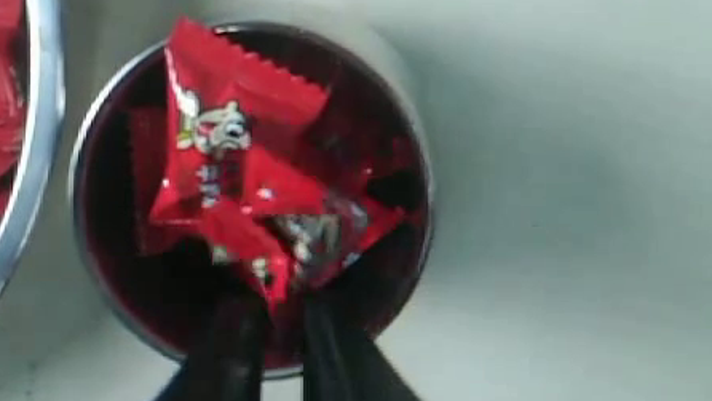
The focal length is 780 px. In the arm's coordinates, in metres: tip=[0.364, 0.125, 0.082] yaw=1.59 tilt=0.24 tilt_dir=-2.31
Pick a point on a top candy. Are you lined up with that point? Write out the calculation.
Top candy: pixel (225, 168)
Where the gripper would land: (342, 191)
Gap right in the picture ≈ -0.012 m
Gap up in the picture ≈ 0.025 m
Picture right, in the arm's axes = (cos(yaw), sin(yaw)) = (cos(1.59), sin(1.59)) = (-0.019, 1.000)
Picture up, in the arm's axes = (-sin(yaw), cos(yaw)) = (-1.000, -0.019)
Move = gap right × picture right + gap up × picture up = -0.012 × (-0.019, 1.000) + 0.025 × (-1.000, -0.019) = (-0.025, -0.012) m
Goal = tip + move = (0.364, 0.125) + (-0.025, -0.012) = (0.339, 0.113) m
Length of the move = √((-0.025)² + (-0.012)²) = 0.028 m
Lined up (within 0.02 m)? 0.028 ≥ 0.02, so no
